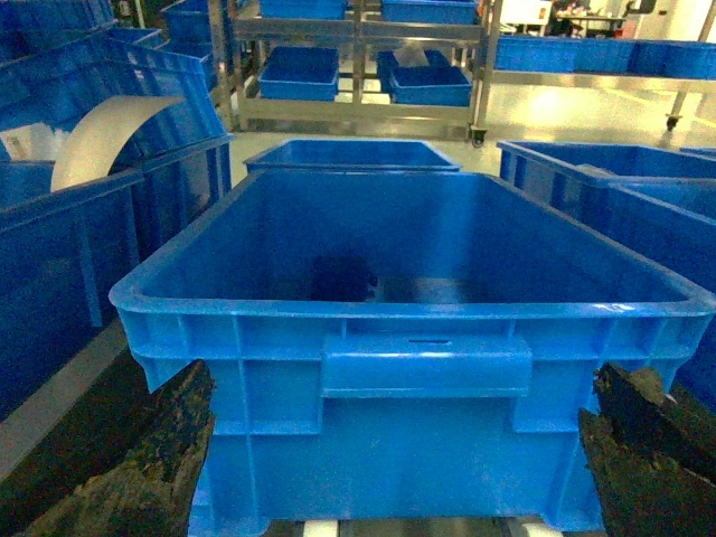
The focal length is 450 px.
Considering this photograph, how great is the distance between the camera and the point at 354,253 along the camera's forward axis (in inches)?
25.76

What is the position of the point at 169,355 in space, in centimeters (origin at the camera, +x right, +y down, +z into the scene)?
(-9.9, 3.8, 22.5)

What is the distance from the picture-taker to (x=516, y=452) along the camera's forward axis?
0.266m

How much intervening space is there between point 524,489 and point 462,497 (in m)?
0.039

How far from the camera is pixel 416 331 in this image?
8.83 inches

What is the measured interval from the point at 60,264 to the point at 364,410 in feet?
1.195

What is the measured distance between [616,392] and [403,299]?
524mm

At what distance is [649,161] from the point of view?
39.42 inches

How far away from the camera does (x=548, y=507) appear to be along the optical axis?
28.8 cm

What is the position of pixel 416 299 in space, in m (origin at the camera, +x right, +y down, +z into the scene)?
(0.066, 0.028, 0.615)

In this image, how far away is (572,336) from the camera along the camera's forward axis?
23.3cm

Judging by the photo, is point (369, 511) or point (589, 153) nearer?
point (369, 511)

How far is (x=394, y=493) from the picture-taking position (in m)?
0.278

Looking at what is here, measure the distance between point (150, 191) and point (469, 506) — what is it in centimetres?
57.4

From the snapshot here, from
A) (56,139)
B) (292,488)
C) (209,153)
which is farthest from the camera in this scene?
(209,153)

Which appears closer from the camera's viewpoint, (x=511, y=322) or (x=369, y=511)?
(x=511, y=322)

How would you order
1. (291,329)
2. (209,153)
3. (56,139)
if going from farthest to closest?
(209,153) > (56,139) > (291,329)

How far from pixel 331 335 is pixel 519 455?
14.0cm

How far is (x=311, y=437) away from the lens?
9.98 inches

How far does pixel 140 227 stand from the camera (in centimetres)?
62.2

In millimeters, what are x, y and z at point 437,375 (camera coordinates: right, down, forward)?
(34, 47, 221)

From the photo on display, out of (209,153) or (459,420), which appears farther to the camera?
(209,153)

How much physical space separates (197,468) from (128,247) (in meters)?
0.556
